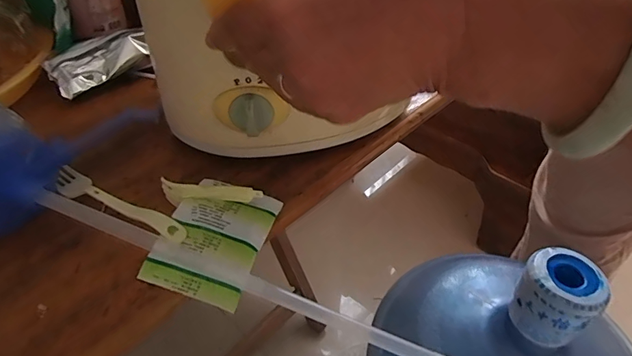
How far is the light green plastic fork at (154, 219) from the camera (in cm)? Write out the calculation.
Edges: (58, 176), (184, 240)
True size ~ 9.8 cm
Size in pixels = sqrt((184 - 58)**2 + (240 - 176)**2) = 141 px
Focal length ~ 420 px
Distance = focal length * true size / size in pixels = 420 * 9.8 / 141 = 29.2 cm
